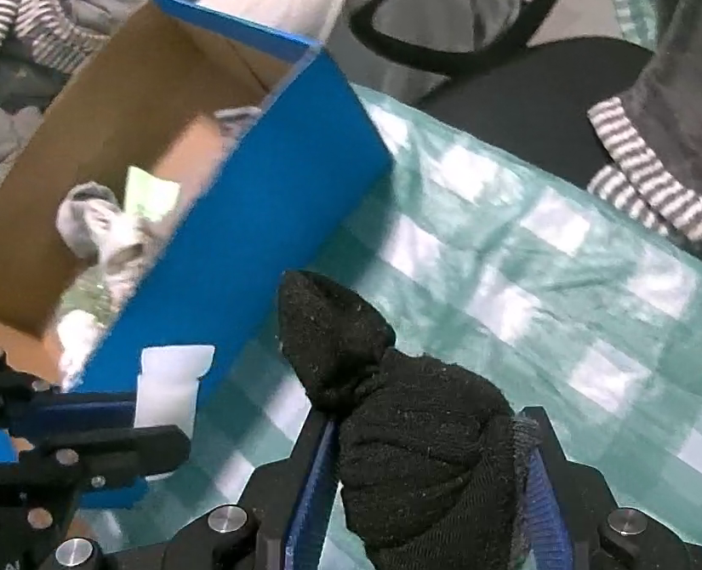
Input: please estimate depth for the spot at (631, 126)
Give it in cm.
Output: 49.3 cm
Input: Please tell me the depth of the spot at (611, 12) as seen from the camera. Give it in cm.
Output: 111.9 cm
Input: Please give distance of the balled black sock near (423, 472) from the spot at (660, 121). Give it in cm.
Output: 54.2 cm
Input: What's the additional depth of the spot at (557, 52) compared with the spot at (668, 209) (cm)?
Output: 14.0 cm
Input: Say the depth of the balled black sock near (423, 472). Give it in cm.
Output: 9.8 cm
